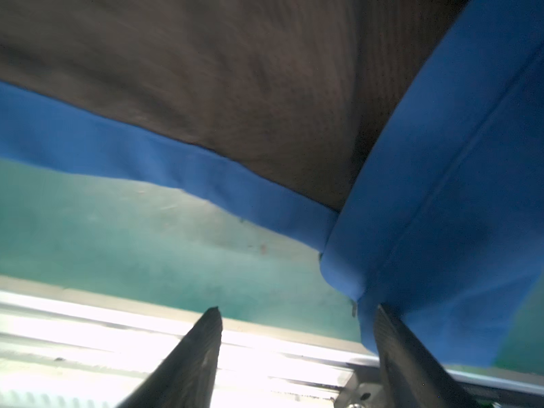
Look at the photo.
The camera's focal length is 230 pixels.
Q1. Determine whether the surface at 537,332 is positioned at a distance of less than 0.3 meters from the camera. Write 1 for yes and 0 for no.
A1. 1

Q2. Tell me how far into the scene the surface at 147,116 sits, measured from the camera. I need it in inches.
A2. 3.4 inches

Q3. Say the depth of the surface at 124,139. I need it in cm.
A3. 9.1 centimeters

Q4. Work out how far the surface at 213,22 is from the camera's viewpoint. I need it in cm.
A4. 6.7 centimeters

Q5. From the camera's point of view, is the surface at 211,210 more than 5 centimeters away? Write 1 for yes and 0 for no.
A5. 1

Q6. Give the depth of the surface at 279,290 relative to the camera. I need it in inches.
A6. 5.4 inches

